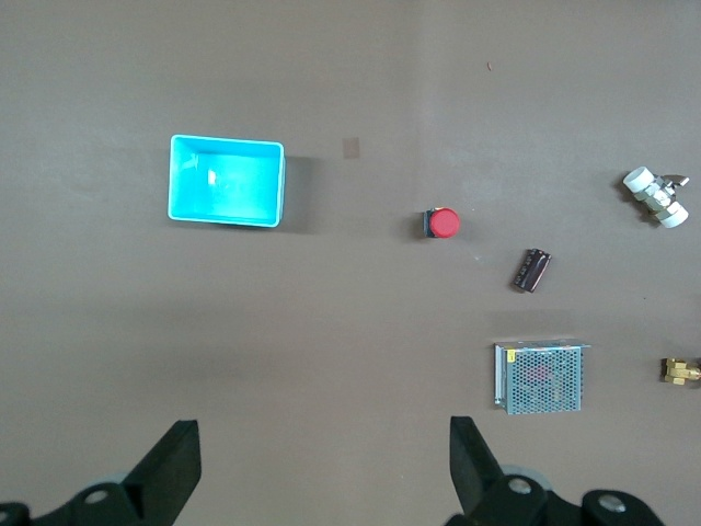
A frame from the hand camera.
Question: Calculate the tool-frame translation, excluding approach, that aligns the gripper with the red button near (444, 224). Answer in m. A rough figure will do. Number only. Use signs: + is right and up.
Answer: [0.13, 0.08]

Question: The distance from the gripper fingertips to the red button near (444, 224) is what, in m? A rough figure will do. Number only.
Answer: 0.42

